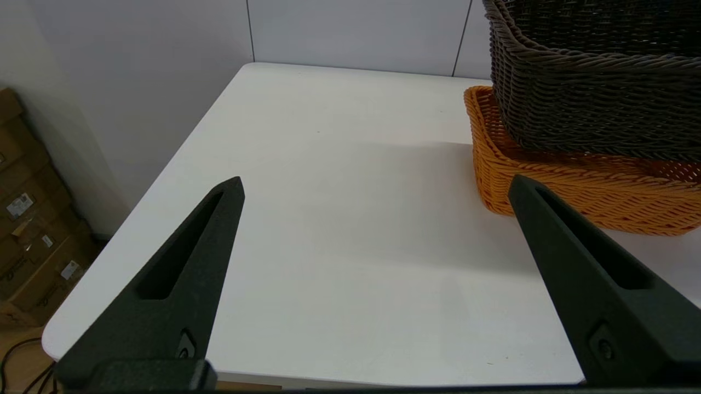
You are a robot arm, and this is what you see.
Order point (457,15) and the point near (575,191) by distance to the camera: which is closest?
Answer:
The point near (575,191).
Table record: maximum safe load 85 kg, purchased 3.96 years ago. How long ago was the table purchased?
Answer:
The table was purchased 3.96 years ago.
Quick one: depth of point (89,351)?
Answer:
6.2 centimeters.
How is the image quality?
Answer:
Fairly sharp and evenly lit
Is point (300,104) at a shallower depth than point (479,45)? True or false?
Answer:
True.
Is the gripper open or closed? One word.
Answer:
Open
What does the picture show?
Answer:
A gripper's two dark fingers are over a bare white tabletop, with a dark woven basket stacked on an orange one at the right and cardboard boxes on the left.
